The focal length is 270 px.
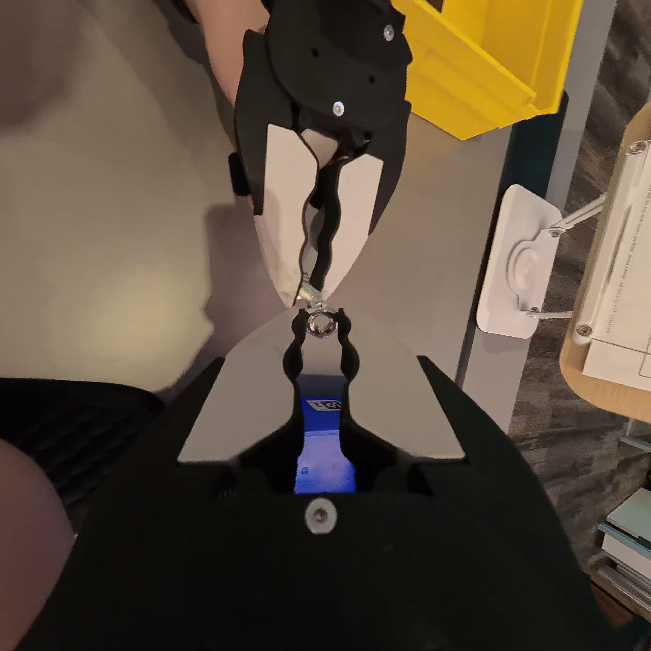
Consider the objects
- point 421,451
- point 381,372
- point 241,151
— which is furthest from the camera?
point 241,151

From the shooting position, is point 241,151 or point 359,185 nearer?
point 241,151

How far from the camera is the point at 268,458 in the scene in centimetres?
6.9

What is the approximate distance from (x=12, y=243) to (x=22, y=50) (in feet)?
0.421

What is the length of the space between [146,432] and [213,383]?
20 millimetres

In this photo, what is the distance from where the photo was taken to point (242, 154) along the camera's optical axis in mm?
128

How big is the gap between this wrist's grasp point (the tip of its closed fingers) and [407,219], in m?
0.254

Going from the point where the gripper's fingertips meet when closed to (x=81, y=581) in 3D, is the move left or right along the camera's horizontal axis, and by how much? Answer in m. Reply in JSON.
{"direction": "left", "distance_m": 0.039}

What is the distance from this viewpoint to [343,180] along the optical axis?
5.79 inches

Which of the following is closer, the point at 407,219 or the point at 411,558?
the point at 411,558

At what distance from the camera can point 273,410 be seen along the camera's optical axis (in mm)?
76

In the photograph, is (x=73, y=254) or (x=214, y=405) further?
(x=73, y=254)

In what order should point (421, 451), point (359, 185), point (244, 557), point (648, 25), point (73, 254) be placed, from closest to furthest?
1. point (244, 557)
2. point (421, 451)
3. point (359, 185)
4. point (73, 254)
5. point (648, 25)

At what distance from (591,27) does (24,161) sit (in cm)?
76.2

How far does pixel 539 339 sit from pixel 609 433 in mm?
1759

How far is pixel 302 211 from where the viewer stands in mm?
146

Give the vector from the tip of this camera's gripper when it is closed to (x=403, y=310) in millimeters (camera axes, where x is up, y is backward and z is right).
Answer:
(14, -216, 106)

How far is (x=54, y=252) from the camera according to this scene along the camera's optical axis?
20.7 centimetres

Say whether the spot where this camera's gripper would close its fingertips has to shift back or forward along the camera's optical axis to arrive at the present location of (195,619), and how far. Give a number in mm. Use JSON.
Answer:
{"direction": "back", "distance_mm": 107}

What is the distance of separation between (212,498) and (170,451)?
1.7 cm

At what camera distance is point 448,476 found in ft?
0.198

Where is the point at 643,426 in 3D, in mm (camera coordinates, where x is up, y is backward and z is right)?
(-1097, -2969, 3459)

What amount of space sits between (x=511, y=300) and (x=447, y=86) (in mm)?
325

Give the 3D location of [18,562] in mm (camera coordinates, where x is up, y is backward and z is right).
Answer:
(-138, -159, -178)

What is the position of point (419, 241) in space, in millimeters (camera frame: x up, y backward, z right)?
(109, -354, 123)

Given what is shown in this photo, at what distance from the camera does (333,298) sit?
31.4 centimetres

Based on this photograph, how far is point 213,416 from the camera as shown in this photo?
2.91 inches
